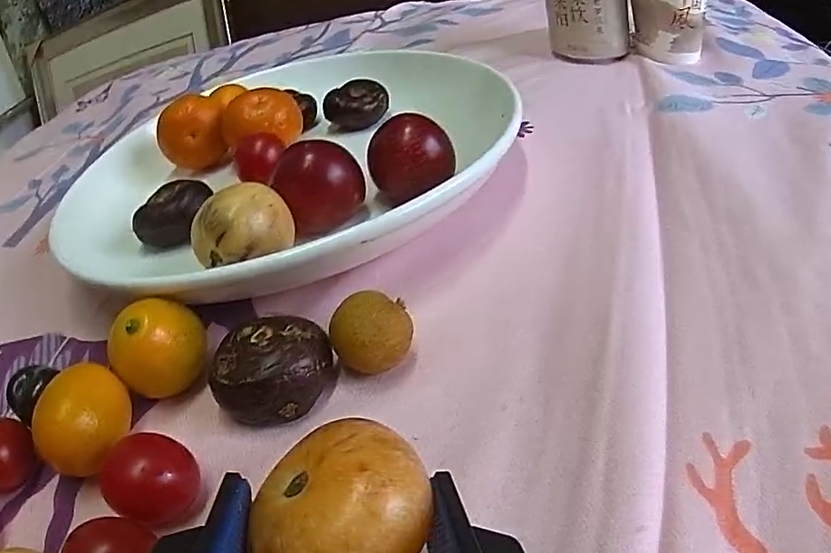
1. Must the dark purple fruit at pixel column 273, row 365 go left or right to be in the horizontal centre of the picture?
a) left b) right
b) right
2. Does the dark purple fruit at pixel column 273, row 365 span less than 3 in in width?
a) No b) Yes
b) Yes
